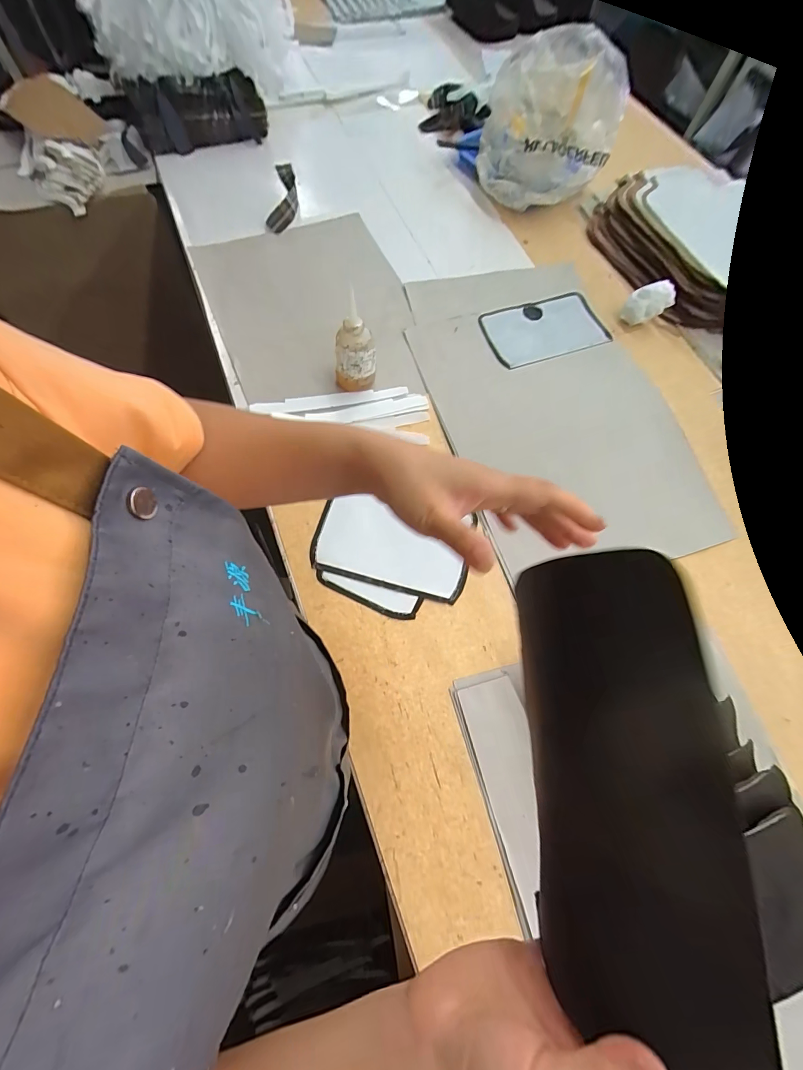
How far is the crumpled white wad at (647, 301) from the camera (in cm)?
71.1
